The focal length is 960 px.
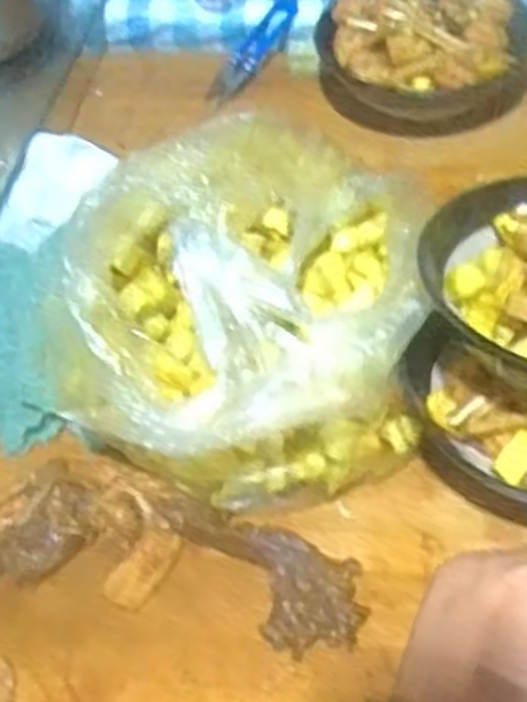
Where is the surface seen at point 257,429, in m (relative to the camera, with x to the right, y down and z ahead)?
(-0.003, 0.029, 0.371)

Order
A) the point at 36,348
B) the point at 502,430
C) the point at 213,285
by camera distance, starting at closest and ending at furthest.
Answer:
the point at 213,285 → the point at 502,430 → the point at 36,348

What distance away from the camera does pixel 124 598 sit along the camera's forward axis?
1.342 ft

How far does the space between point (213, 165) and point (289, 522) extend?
16.9 centimetres

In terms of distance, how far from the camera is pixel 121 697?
1.261ft

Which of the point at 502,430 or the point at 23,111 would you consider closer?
the point at 502,430

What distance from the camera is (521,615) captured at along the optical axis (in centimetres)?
28.4

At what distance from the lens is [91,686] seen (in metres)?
0.388

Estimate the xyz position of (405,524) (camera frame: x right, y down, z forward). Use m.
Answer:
(0.061, 0.074, 0.429)

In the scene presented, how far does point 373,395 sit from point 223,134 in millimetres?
153

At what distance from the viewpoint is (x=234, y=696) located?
383mm

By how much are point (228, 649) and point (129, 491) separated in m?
0.081

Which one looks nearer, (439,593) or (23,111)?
(439,593)

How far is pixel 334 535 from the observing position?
42.1cm

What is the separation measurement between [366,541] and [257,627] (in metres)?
0.059

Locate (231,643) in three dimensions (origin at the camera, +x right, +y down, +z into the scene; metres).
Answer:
(-0.013, 0.115, 0.397)

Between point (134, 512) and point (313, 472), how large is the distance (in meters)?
0.080

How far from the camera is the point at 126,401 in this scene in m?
0.378

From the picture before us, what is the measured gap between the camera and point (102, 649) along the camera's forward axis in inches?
15.63

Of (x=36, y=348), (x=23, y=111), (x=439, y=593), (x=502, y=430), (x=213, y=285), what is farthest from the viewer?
(x=23, y=111)

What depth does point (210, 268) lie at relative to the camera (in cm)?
36.6

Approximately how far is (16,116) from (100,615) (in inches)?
12.75
